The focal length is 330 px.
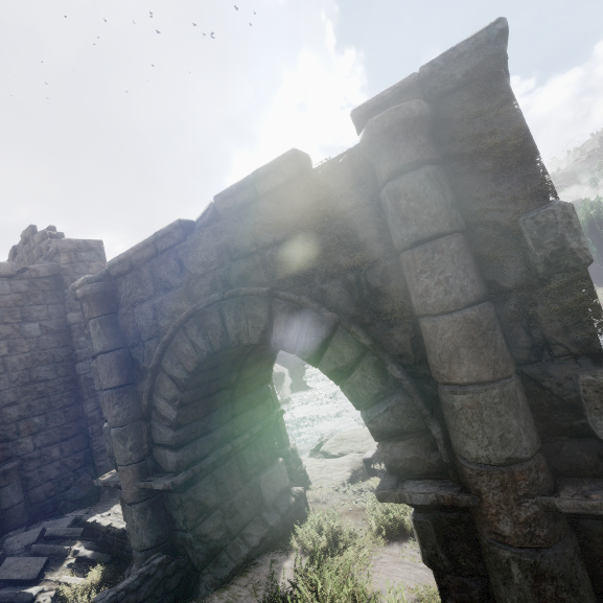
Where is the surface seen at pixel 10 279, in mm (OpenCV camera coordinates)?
(-7837, -605, 8908)

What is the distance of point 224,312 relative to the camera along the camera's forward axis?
4560 mm

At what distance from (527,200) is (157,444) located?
6.05m

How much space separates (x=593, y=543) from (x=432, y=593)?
113 inches

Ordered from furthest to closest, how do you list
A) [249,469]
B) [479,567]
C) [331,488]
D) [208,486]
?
1. [331,488]
2. [249,469]
3. [208,486]
4. [479,567]

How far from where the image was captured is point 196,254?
4.76 metres

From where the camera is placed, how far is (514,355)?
114 inches

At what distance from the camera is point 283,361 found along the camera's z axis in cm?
4105

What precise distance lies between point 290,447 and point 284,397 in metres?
22.9

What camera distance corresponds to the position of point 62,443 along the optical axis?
29.6 feet

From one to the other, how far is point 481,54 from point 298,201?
210 cm

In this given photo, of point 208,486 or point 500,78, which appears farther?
point 208,486

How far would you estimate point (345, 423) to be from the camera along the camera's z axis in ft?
66.1

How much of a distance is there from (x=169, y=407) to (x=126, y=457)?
126 cm

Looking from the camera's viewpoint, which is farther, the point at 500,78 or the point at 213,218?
the point at 213,218

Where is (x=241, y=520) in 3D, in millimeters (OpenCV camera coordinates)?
(-1097, 4011, 6289)

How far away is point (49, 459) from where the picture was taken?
8.77m

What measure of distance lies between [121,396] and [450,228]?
18.6ft

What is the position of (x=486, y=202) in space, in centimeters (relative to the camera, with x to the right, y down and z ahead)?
(159, -86, 286)

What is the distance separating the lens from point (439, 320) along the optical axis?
114 inches

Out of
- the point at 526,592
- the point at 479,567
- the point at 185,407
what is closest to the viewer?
the point at 526,592

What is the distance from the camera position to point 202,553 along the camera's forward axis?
217 inches
